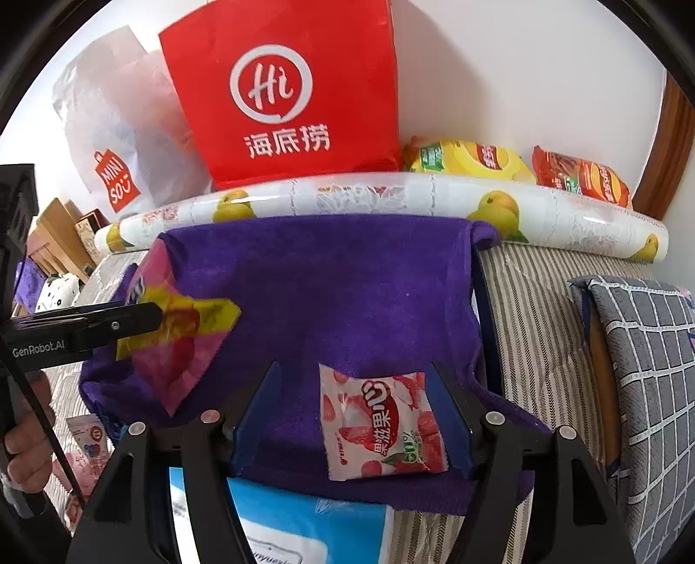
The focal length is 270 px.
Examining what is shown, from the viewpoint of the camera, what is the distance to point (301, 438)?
14.8 cm

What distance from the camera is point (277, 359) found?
184mm

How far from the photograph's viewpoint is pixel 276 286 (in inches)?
8.89

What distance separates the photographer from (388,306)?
20.1cm

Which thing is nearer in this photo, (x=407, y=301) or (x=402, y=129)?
(x=407, y=301)

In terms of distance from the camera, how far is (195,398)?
166 mm

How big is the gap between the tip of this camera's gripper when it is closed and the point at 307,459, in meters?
0.070

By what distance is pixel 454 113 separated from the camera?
270 mm

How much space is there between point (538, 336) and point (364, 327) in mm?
142

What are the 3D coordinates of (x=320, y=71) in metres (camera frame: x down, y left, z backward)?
(-0.193, 0.029, -0.169)

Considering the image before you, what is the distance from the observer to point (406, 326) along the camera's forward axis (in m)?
0.188

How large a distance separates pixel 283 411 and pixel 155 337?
4.23 inches

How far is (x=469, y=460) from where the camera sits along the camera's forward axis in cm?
6.2

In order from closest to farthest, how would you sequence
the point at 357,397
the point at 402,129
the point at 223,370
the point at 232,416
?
the point at 232,416 → the point at 357,397 → the point at 223,370 → the point at 402,129

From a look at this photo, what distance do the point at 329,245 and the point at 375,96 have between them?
145mm

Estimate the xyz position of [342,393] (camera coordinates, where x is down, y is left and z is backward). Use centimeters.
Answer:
(5.4, 0.6, -14.1)

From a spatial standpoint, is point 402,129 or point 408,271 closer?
point 408,271

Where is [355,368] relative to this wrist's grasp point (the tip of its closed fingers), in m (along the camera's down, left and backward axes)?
(0.012, 0.000, -0.044)

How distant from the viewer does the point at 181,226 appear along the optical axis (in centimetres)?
25.3

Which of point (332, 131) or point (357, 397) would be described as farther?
point (332, 131)

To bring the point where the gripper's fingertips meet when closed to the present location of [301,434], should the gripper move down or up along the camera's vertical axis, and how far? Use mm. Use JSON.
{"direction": "down", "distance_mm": 51}

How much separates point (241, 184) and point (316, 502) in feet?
1.028

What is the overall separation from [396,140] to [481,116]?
15.7 cm

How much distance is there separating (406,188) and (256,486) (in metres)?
0.228

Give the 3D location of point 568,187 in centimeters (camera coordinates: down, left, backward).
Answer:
(-13.7, -27.3, -23.7)

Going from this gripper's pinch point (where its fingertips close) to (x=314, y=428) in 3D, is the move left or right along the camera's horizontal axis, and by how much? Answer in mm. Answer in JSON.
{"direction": "left", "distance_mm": 25}

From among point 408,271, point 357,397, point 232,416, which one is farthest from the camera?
point 408,271
